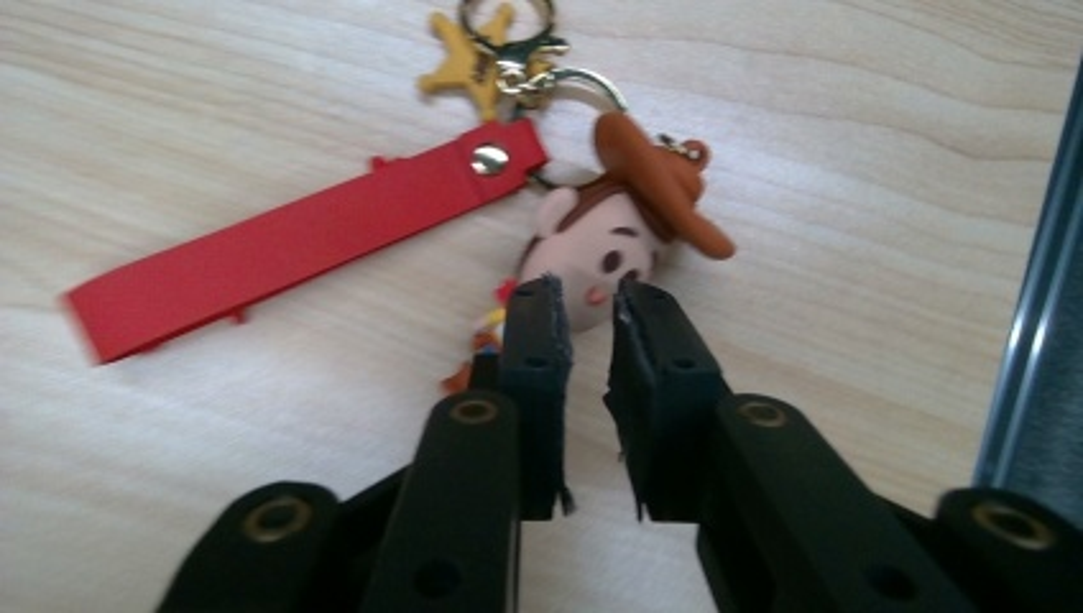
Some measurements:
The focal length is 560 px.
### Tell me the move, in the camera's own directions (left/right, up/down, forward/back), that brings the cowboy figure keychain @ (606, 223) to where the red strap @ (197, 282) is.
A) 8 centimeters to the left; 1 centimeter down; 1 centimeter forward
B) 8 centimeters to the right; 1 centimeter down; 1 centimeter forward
A) 8 centimeters to the left; 1 centimeter down; 1 centimeter forward

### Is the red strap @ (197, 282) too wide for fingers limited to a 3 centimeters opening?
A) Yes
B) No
B) No

